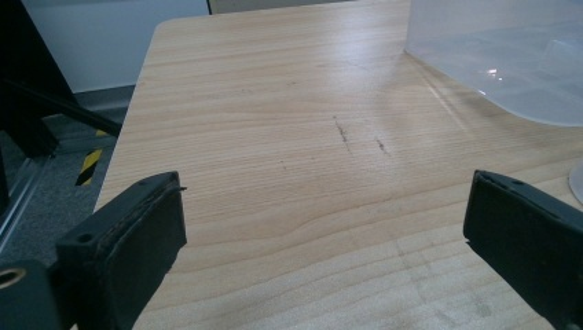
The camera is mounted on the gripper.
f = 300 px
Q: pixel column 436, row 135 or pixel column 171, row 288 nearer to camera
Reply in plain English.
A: Pixel column 171, row 288 is closest.
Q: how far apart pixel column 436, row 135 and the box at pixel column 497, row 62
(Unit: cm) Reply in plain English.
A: I'd say 9.6 cm.
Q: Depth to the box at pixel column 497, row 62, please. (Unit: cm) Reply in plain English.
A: 27.8 cm or so.
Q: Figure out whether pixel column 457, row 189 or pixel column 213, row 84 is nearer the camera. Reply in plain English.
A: Pixel column 457, row 189 is closest.
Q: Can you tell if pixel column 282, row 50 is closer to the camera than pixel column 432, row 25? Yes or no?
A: No
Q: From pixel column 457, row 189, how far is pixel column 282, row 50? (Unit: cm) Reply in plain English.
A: Around 27.9 cm, point to point.
